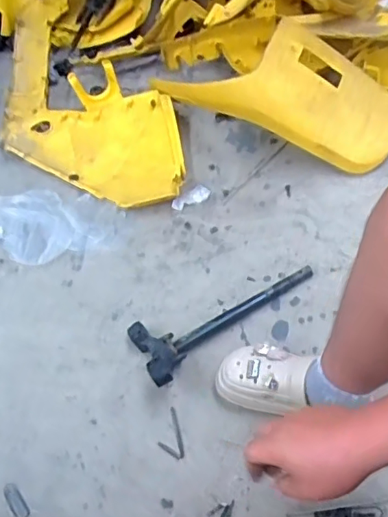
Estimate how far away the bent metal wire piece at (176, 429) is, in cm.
94.0
